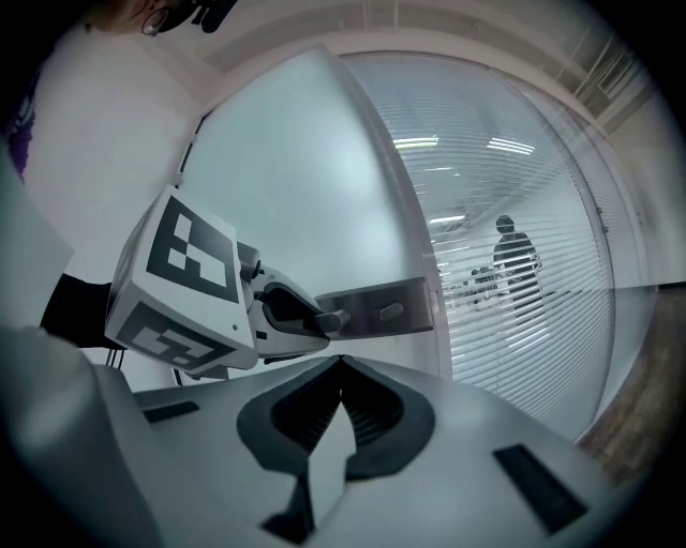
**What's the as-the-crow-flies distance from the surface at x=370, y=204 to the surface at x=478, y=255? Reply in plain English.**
Close to 29.9 centimetres.

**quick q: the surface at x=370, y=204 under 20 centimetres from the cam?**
no

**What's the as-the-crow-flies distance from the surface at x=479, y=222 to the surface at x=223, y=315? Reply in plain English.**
I get 52.2 centimetres.

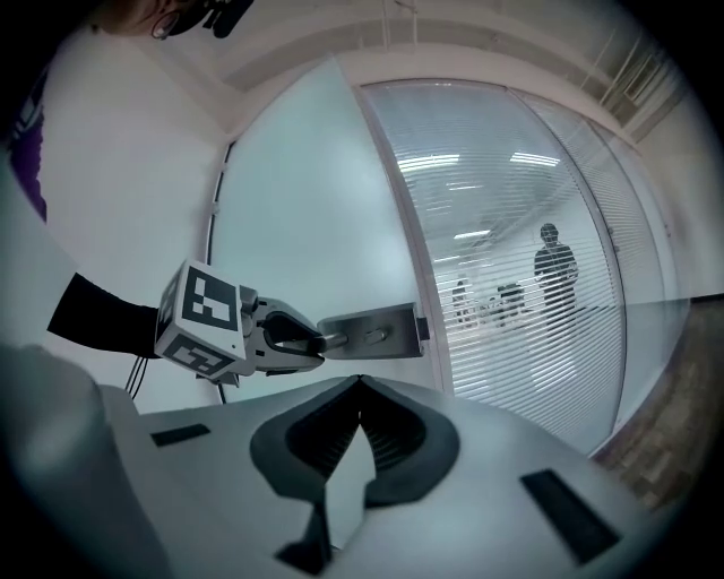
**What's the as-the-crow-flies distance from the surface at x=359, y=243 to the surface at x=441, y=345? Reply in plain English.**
Close to 39.5 centimetres.

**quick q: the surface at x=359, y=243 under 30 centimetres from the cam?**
no

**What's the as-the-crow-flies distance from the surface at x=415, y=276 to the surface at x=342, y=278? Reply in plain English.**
I get 22.4 centimetres.

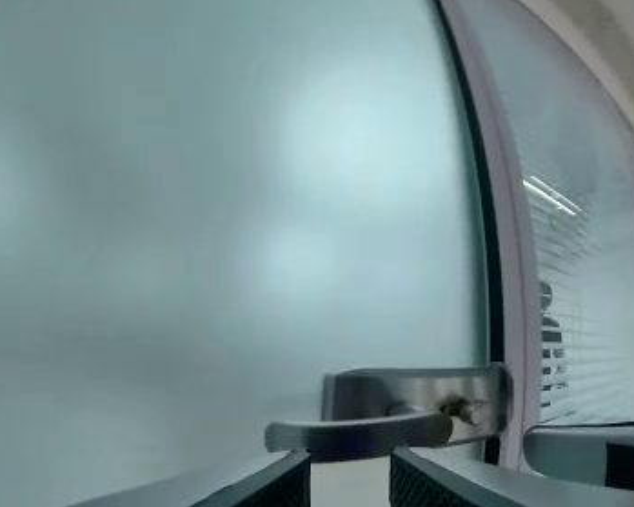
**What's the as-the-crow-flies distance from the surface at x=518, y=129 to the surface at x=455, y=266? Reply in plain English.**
Close to 33.2 centimetres.

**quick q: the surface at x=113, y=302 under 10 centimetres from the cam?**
no

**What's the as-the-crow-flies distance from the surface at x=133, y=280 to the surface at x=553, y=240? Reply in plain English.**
I get 50.8 centimetres.

